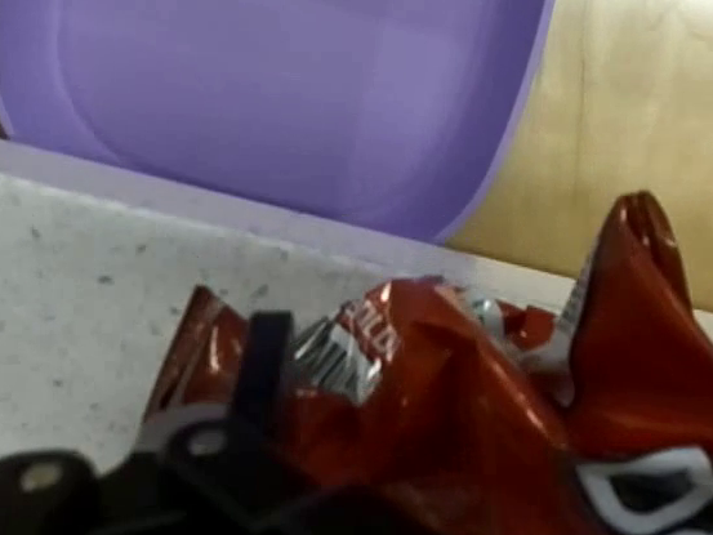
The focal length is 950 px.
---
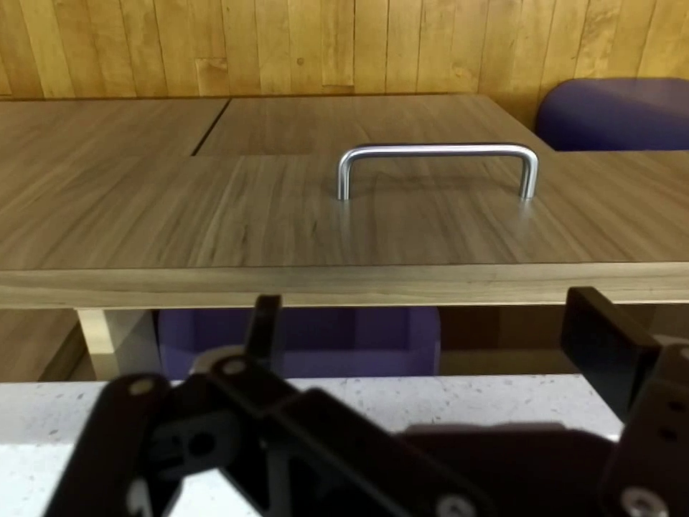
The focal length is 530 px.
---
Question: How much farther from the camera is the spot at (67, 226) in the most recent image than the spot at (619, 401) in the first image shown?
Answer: 4.6 inches

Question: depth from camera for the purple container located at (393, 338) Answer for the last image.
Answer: 13.8 inches

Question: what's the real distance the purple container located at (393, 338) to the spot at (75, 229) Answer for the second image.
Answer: 8.0 inches

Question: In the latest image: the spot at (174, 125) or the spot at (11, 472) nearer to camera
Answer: the spot at (11, 472)

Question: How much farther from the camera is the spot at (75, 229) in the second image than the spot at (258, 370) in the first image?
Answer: 5.2 inches

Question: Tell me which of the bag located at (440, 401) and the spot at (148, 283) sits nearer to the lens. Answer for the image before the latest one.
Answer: the bag located at (440, 401)

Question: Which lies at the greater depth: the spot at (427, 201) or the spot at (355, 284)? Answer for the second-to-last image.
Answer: the spot at (427, 201)

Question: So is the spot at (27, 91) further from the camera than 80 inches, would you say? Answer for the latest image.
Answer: no

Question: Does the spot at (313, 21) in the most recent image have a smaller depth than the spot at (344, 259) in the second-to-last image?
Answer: no

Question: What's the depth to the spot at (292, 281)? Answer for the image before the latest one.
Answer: 8.2 inches

